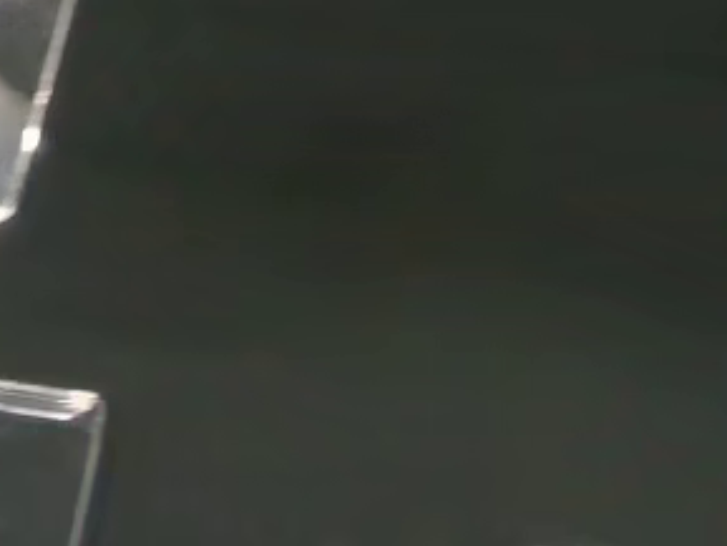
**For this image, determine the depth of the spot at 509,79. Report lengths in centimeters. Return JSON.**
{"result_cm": 58.0}

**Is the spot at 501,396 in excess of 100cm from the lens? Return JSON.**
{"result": false}

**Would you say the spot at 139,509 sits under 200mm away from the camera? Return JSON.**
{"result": false}

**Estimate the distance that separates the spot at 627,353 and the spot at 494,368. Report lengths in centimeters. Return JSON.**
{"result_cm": 4.5}

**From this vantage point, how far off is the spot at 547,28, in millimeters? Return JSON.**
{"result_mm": 600}

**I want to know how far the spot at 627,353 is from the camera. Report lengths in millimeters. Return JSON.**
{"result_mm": 505}

